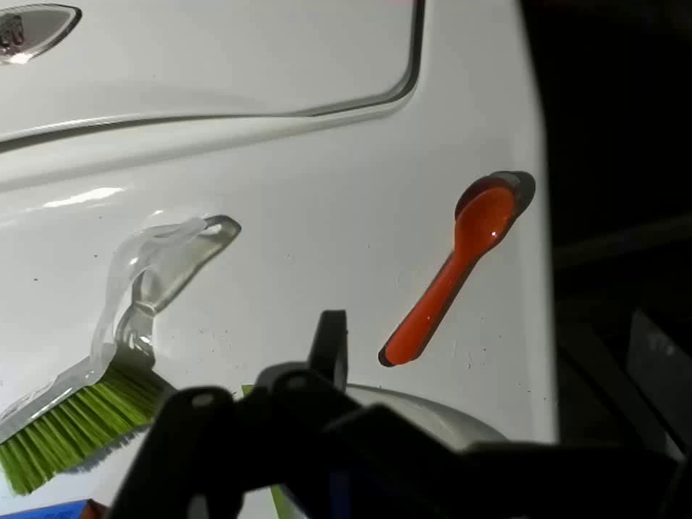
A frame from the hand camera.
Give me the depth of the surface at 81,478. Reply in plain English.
The distance from the camera to the surface at 81,478 is 49.0 cm.
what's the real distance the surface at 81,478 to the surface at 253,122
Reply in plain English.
The straight-line distance between the surface at 81,478 and the surface at 253,122 is 35.8 cm.
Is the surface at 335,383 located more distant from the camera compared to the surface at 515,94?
no
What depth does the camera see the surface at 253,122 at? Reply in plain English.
The surface at 253,122 sits 35.8 cm from the camera.
